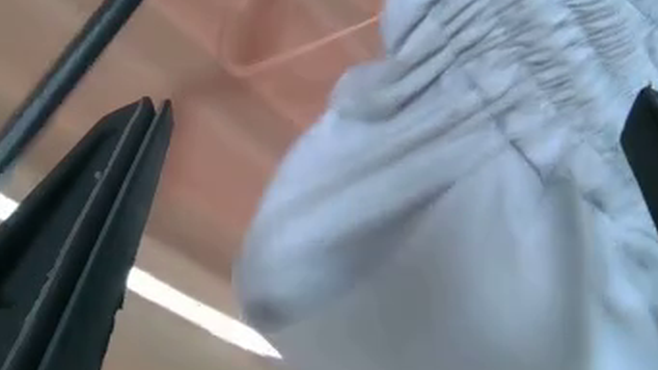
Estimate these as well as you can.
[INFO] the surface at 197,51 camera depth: 70.8 cm
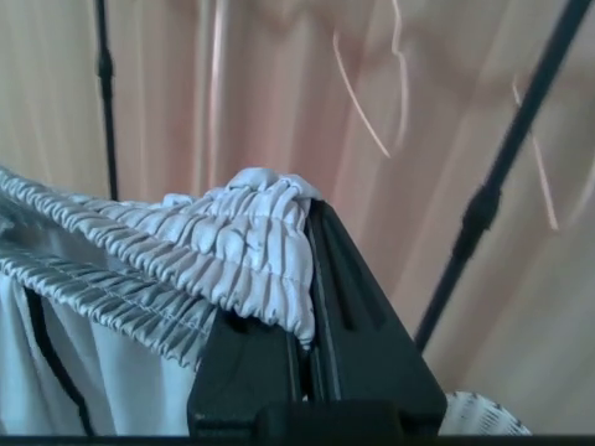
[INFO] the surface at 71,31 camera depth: 86.9 cm
